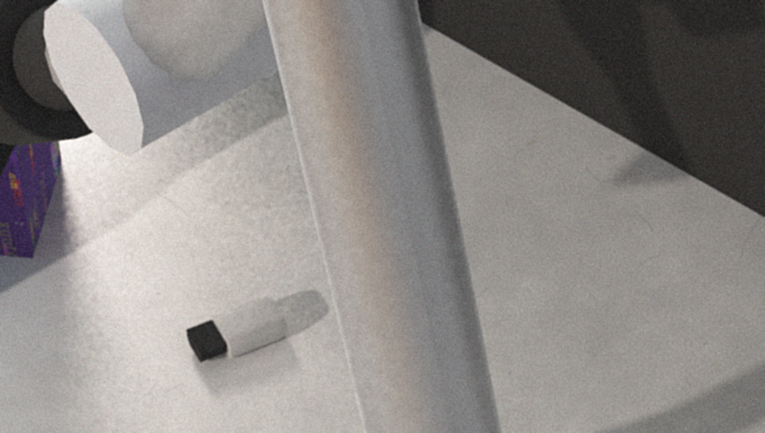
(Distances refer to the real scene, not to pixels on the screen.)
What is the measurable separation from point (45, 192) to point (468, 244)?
0.274 metres

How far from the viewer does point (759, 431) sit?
1.556m

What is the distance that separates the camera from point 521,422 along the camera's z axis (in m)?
1.562

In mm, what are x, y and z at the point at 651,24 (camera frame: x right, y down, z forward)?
(170, -121, 1639)

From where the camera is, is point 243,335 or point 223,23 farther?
point 243,335

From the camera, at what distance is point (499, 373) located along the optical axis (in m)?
1.589

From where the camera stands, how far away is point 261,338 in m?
1.594

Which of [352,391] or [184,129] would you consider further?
[184,129]

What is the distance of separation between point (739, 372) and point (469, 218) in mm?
207

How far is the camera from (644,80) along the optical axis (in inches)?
65.99

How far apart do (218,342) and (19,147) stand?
0.561ft

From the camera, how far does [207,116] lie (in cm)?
174.3

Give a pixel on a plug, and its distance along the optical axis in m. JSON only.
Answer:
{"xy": [238, 329], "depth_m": 1.592}

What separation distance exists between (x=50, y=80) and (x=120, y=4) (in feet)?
0.358

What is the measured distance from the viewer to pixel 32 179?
1.636 metres

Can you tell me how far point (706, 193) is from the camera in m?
1.690

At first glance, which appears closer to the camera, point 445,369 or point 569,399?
point 445,369

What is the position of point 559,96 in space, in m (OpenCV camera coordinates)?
(0.119, -0.081, 1.746)
